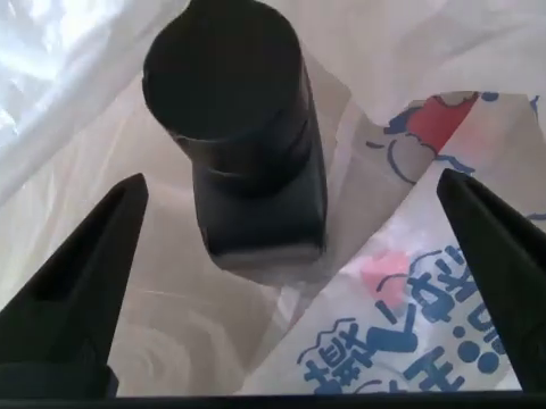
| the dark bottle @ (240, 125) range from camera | 0.071 m |
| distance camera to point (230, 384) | 0.166 m |
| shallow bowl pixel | Not found |
